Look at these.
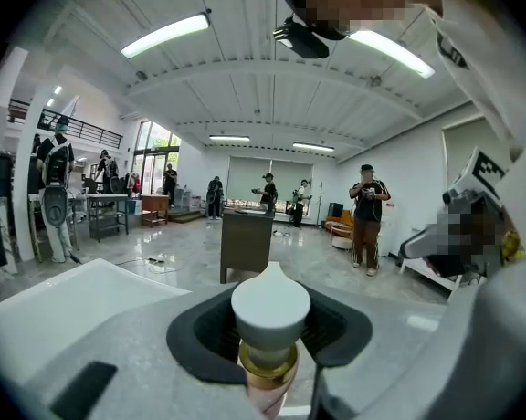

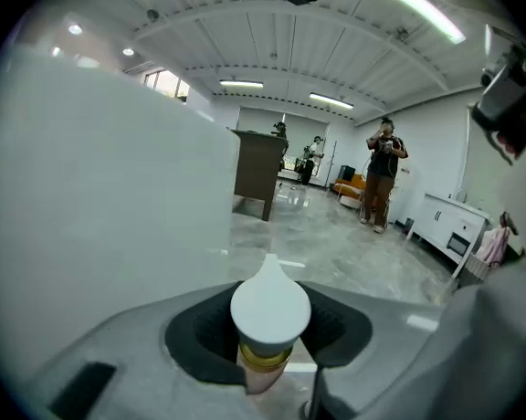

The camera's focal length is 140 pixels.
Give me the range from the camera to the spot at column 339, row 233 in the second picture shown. 1.31 m
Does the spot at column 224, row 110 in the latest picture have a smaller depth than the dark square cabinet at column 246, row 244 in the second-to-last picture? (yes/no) no
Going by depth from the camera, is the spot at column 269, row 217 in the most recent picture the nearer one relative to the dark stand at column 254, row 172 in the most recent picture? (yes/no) no
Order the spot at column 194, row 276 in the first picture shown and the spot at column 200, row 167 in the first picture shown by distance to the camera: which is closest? the spot at column 194, row 276 in the first picture shown
